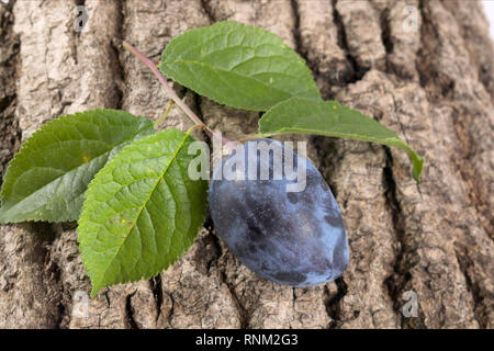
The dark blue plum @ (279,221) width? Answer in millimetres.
31 mm

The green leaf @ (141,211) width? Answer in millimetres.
31 mm

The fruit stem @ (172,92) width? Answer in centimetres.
0.2 cm

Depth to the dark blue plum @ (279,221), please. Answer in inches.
6.9 in

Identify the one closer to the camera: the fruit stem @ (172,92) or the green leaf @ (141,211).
the green leaf

